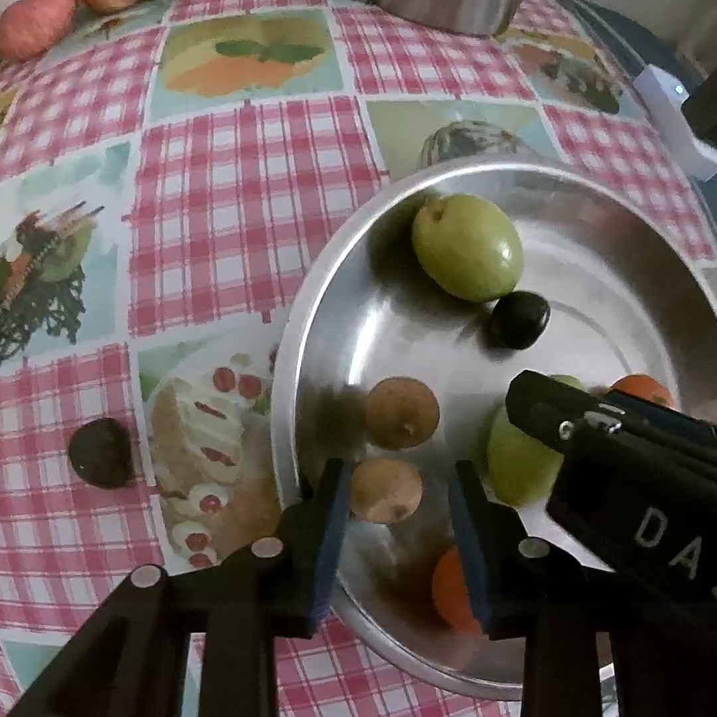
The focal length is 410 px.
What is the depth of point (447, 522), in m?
0.157
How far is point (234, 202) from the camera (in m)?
0.169
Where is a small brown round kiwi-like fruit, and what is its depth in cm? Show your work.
Position in the image: (401, 406)
Opposite edges: (365, 413), (439, 413)
Size in the image = 439 - 365 = 74 px
True size ≈ 2.6 cm
Distance = focal length · true size / size in the image = 410 · 2.6 / 74 = 14.4 cm
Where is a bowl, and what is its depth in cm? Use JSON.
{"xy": [630, 307], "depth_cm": 19.7}
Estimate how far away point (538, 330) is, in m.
0.161
